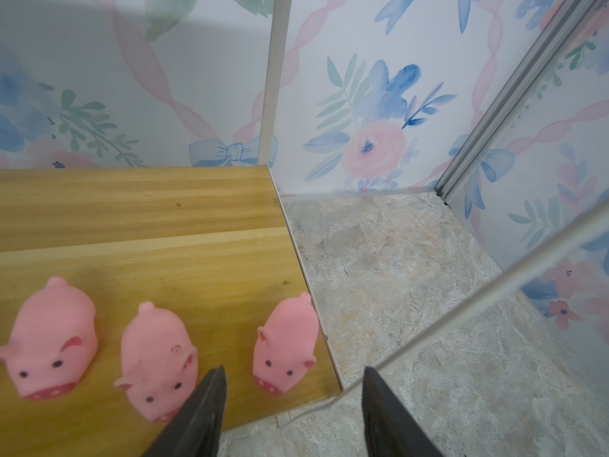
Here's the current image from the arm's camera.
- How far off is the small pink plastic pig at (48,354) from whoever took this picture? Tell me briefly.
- 0.111 meters from the camera.
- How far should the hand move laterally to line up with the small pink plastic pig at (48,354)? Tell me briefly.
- From here, 0.107 meters to the left.
